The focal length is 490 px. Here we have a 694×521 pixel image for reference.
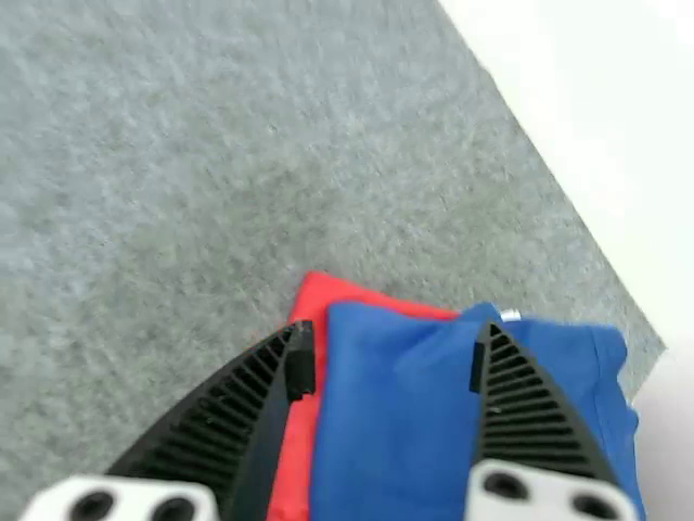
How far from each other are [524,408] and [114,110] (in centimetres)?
30.4

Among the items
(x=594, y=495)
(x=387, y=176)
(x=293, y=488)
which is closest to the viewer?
(x=594, y=495)

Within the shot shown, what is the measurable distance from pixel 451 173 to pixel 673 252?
0.227 m

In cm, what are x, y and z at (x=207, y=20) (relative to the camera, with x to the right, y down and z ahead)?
(-9.5, -17.6, 37.3)

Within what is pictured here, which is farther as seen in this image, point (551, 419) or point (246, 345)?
point (246, 345)

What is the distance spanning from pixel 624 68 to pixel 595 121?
0.166 feet

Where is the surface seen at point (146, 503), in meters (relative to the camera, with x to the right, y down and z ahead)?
(-0.027, 0.035, 0.071)

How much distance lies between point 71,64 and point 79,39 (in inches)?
0.88

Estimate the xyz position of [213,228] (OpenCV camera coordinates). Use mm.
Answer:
(-74, -16, 304)

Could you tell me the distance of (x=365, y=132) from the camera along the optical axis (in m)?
0.390

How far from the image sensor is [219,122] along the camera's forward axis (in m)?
0.340

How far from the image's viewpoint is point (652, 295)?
1.574 feet

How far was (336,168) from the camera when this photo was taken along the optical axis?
0.364 metres

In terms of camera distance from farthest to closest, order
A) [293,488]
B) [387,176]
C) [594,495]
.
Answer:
[387,176] > [293,488] > [594,495]

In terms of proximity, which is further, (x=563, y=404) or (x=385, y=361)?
(x=385, y=361)

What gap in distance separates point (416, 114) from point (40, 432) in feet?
1.140

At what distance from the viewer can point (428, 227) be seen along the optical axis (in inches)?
14.89

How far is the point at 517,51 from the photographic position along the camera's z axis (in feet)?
1.678

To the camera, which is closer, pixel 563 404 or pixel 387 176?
pixel 563 404

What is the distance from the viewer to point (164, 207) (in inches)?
11.73

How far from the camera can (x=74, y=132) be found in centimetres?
29.6

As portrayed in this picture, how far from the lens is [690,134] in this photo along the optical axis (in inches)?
16.29

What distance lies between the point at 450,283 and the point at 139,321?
0.707 feet
